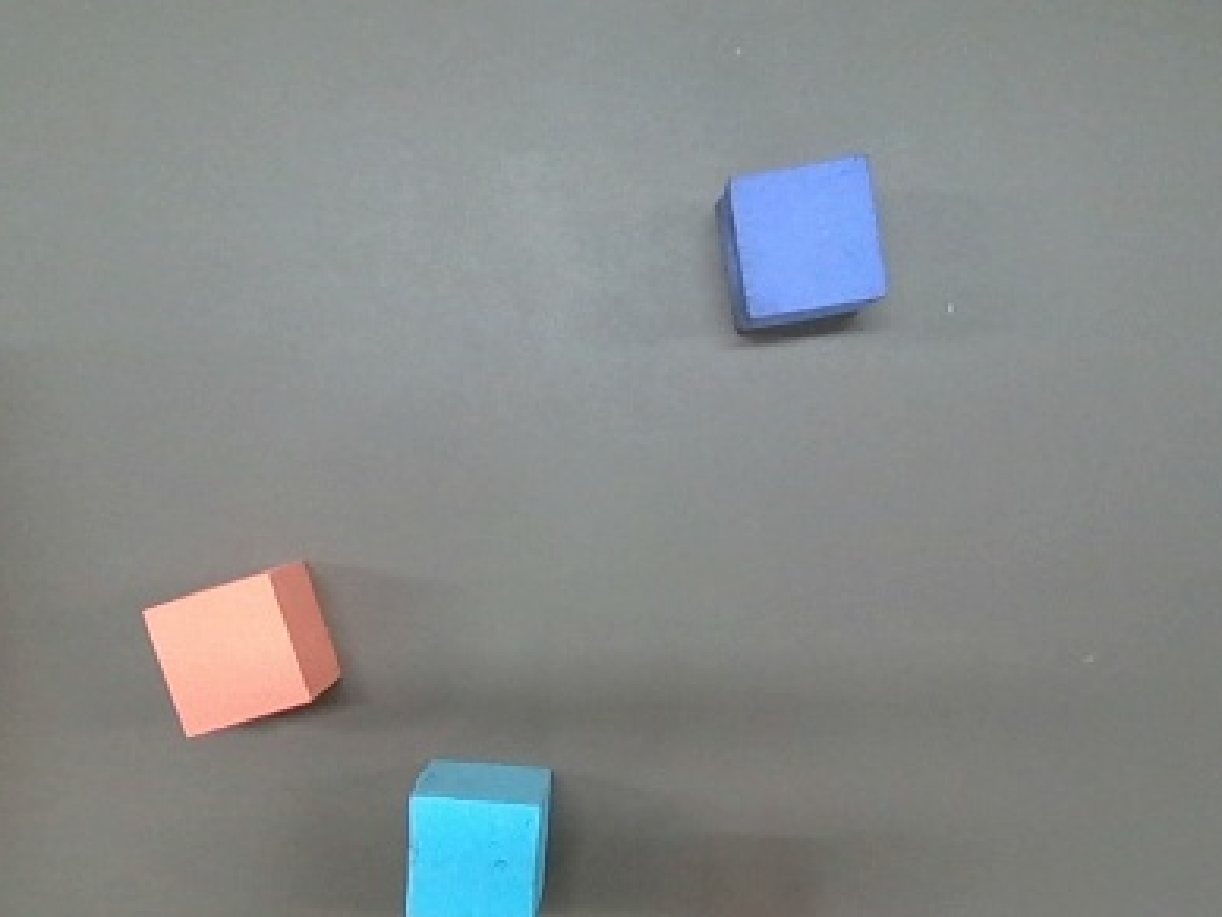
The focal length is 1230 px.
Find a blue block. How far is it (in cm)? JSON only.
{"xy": [477, 814], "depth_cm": 53.8}
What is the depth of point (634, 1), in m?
0.551
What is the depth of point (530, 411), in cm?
57.7
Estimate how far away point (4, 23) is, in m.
0.562
